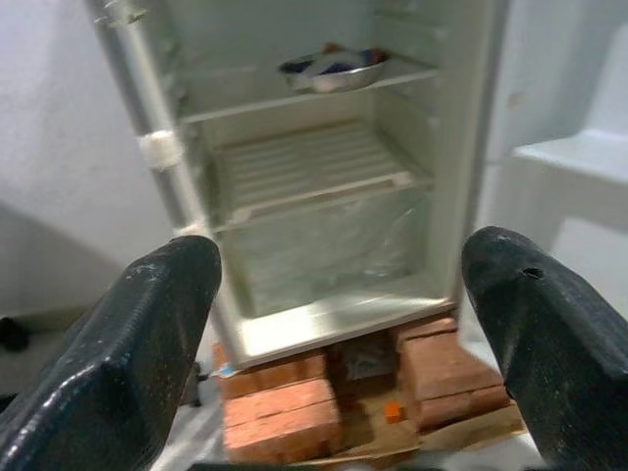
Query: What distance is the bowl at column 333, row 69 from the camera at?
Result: About 49.5 centimeters from the camera.
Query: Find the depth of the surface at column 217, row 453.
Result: The surface at column 217, row 453 sits about 77.7 centimeters away.
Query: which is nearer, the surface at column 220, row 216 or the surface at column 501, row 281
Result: Going with the surface at column 501, row 281.
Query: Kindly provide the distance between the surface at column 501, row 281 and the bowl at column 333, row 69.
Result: About 46.8 centimeters, straight-line.
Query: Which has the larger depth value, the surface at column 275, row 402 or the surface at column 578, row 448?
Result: The surface at column 275, row 402 is the more distant one.
